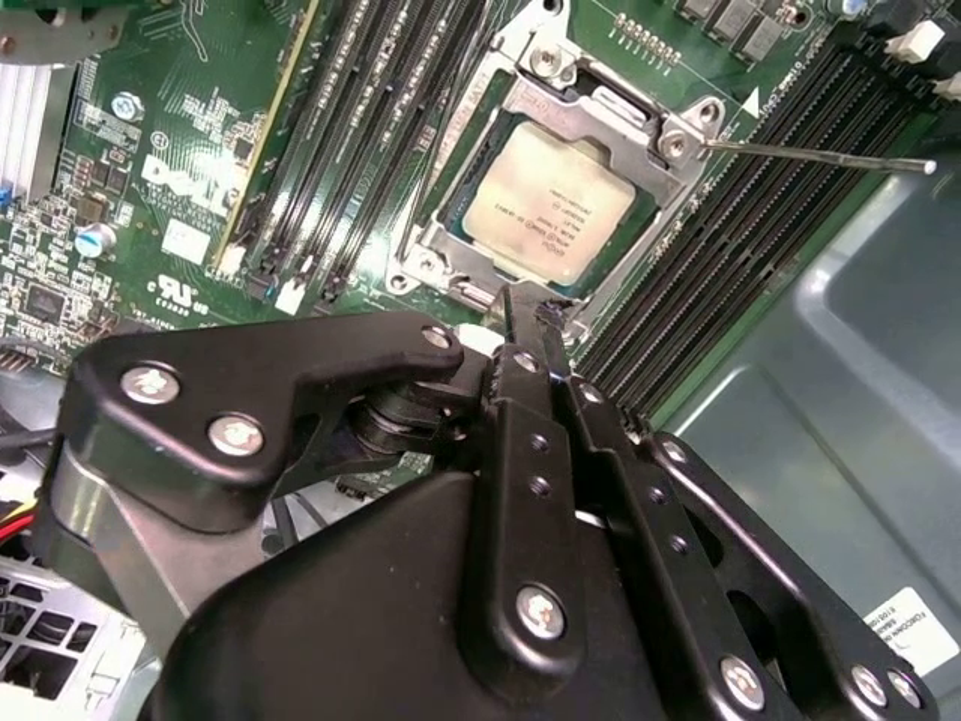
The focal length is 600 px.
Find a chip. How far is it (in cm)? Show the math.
Pixel: (548, 206)
Edge pixels: (505, 269), (587, 146)
Size in pixels = sqrt((587 - 505)**2 + (269 - 146)**2) = 148 px
True size ~ 4.4 cm
Distance from the camera = focal length * true size / size in pixels = 600 * 4.4 / 148 = 17.8 cm
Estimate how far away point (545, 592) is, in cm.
6.5
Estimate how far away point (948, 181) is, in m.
0.174
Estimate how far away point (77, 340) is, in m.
0.210
